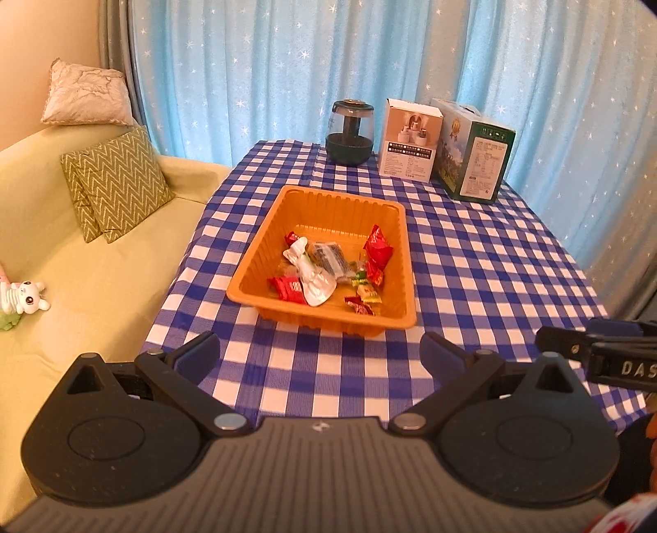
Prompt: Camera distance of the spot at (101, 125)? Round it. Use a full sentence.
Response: The photo places the spot at (101, 125) at a depth of 94 centimeters.

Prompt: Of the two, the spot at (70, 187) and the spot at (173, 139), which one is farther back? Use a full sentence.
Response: Of the spot at (70, 187) and the spot at (173, 139), the more distant from the viewpoint is the spot at (173, 139).

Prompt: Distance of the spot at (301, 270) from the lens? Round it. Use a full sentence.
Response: In camera coordinates, the spot at (301, 270) has a depth of 43 centimeters.

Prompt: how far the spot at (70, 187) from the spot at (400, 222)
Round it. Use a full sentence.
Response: The 3D distance between the spot at (70, 187) and the spot at (400, 222) comes to 119 centimeters.

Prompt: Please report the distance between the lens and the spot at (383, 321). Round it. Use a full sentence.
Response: The camera is separated from the spot at (383, 321) by 32 centimeters.

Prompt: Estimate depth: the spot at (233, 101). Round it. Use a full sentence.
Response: The camera sees the spot at (233, 101) at a depth of 104 centimeters.

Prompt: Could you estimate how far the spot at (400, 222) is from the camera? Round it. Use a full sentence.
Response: The spot at (400, 222) is at a depth of 47 centimeters.

